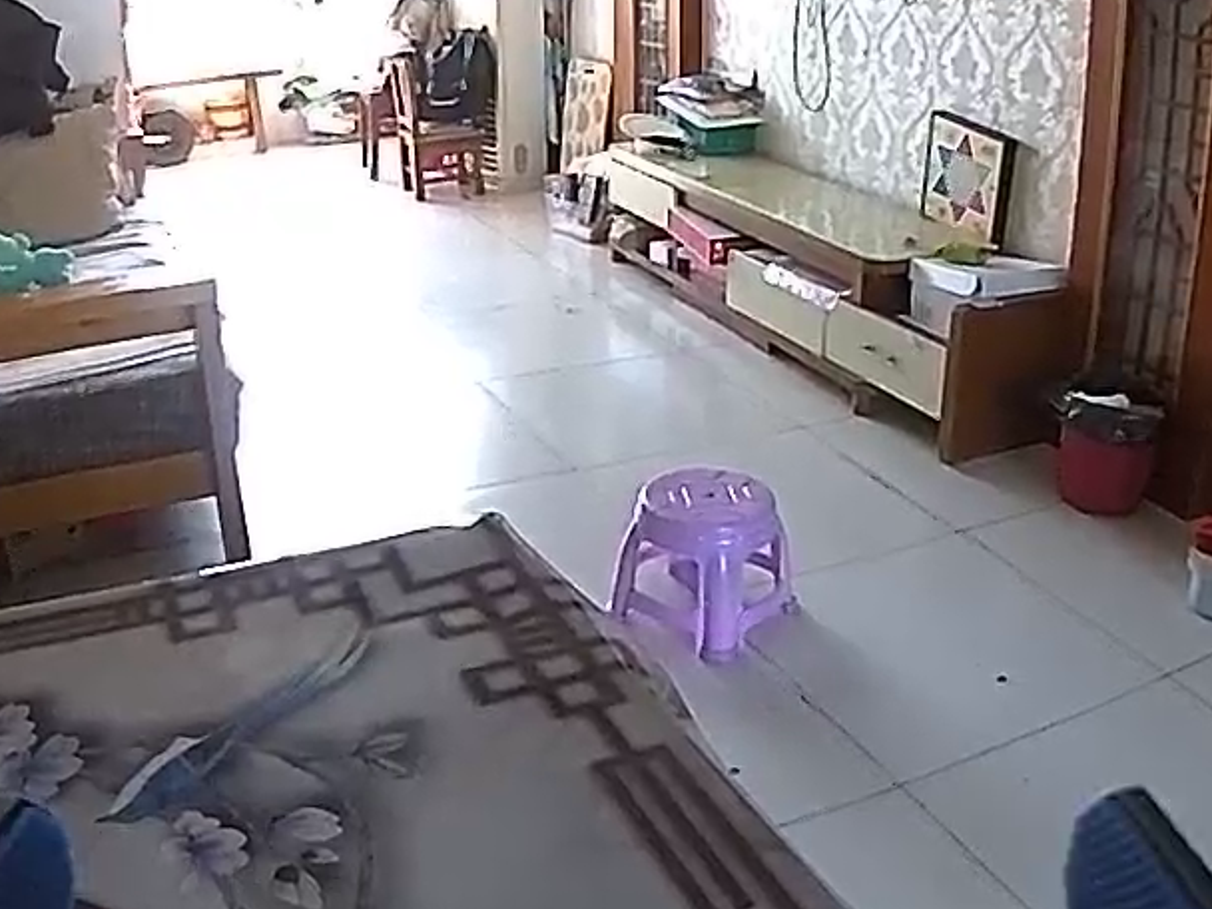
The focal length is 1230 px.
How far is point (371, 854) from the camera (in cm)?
54.4
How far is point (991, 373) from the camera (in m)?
2.610
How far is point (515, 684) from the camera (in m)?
0.667
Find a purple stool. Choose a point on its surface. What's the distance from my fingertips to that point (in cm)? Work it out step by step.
Where the fingertips would meet: at (581, 793), depth: about 12.9 cm
Purple stool: at (706, 547), depth: about 198.3 cm
Ahead = object depth - fingertip depth = 198.3 - 12.9 = 185.4 cm
Right of the fingertips: about 21.8 cm
Down from the fingertips: about 11.2 cm
Total distance = sqrt(ahead^2 + right^2 + down^2) = sqrt(185.4^2 + 21.8^2 + 11.2^2) = 187.0 cm
